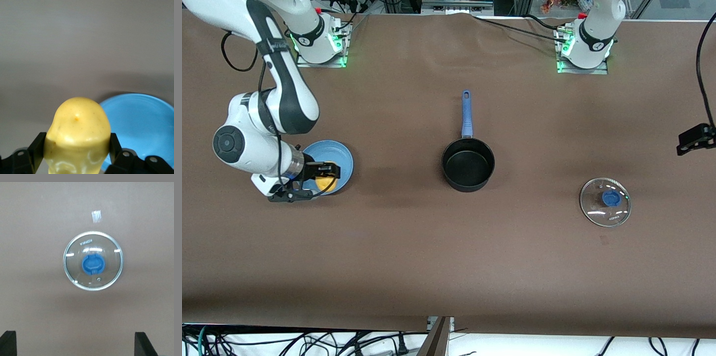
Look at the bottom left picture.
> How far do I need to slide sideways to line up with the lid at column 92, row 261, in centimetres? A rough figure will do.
Right: 2 cm.
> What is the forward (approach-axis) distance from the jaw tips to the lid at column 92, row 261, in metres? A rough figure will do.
~0.38 m.
